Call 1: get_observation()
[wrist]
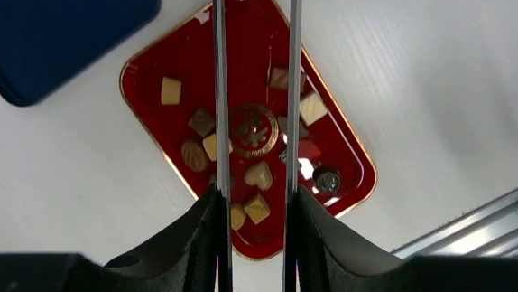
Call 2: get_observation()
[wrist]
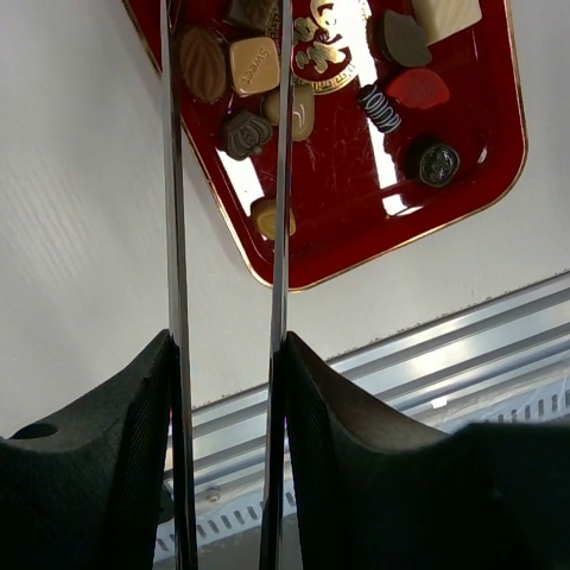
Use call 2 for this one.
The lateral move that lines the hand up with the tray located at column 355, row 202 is 0.07m to the right.
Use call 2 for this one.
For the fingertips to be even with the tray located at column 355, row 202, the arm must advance 0.13m.
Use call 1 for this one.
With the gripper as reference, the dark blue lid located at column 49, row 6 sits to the left.
